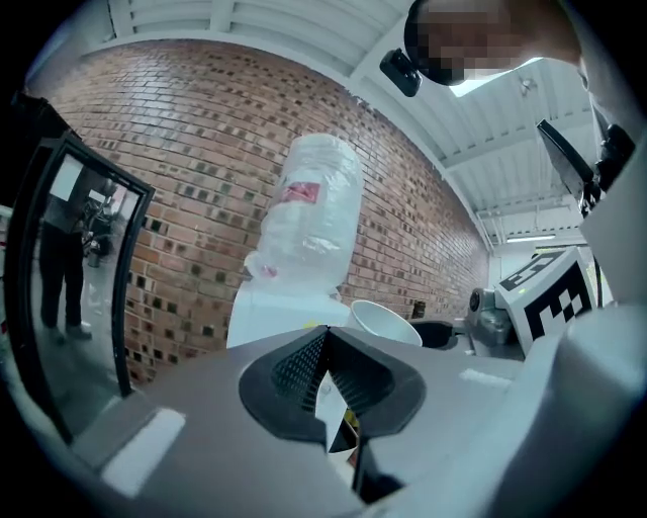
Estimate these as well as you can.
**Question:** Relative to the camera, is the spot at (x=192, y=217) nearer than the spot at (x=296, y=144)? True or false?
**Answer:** false

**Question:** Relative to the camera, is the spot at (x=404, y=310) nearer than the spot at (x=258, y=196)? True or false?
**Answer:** false

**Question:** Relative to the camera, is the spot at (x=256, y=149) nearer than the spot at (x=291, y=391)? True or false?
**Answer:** false

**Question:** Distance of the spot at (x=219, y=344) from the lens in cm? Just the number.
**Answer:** 50.8

